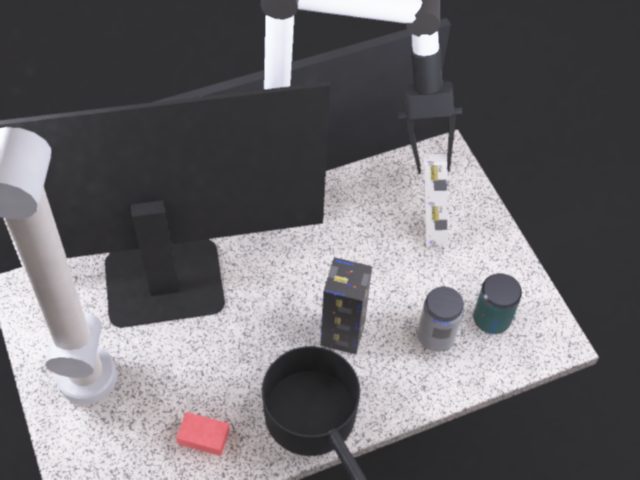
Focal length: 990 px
Prompt: Is the monitor at <179, 189> more than 3.5 meters from where the picture was taken? Answer yes or no.
Response: no

Prompt: camera to the spot at <441, 336> distance pls
Response: 1.79 meters

Prompt: What is the distance between the camera and the box at <345, 305>?
Response: 1.70 meters

